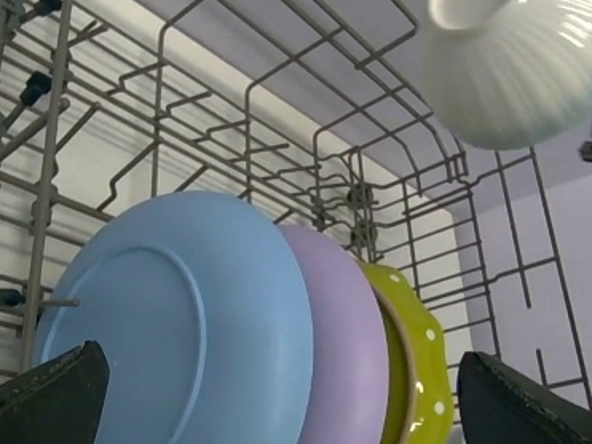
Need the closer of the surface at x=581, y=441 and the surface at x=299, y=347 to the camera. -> The surface at x=581, y=441.
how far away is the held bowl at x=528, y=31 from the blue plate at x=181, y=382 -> Around 22.9 centimetres.
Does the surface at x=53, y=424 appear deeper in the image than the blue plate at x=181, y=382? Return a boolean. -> False
